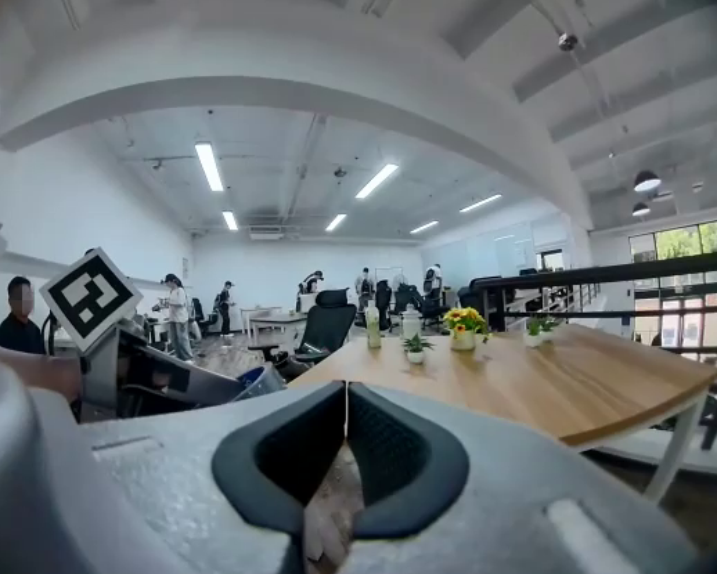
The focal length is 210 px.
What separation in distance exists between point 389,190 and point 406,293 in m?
2.47

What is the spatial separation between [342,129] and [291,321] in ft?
9.42

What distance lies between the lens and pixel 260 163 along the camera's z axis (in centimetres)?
319.4

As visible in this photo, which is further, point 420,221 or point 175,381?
point 420,221

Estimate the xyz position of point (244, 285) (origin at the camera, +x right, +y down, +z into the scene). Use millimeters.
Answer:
(-3078, -30, 5219)

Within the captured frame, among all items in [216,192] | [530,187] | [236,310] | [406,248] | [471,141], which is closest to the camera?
[471,141]

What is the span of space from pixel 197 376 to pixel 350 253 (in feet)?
18.86

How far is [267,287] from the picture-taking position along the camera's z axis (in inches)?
209.92

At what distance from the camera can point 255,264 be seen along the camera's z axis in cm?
532.8

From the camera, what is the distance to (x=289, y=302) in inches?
212.09

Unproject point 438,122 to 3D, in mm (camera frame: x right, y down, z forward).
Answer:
(571, -1169, 1205)

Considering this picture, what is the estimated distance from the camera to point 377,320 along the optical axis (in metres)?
0.94

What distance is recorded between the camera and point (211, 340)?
438.7cm

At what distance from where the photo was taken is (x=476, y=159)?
1.64 metres

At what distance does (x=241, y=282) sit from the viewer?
521.2cm

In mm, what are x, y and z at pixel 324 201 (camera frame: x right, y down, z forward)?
(-840, -2135, 4928)

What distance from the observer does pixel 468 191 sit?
185.11 inches

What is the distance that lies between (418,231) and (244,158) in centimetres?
493.9

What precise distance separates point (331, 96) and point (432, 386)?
4.857 feet

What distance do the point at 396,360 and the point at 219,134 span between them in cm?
359.8

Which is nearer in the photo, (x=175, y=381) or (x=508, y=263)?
(x=175, y=381)

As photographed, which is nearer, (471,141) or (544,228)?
(471,141)

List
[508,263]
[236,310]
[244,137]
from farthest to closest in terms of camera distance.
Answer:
1. [236,310]
2. [508,263]
3. [244,137]
